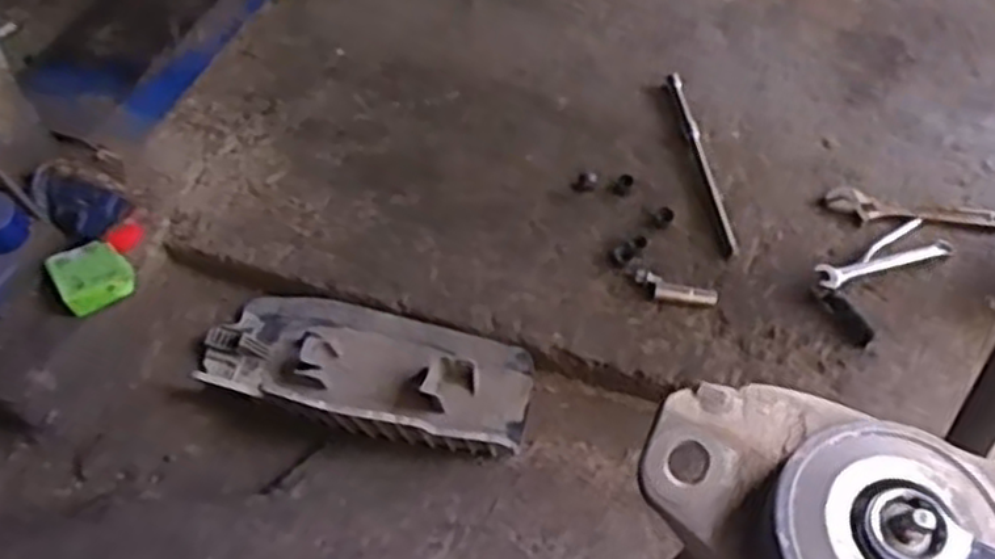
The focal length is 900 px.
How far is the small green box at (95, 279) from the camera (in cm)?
116.2
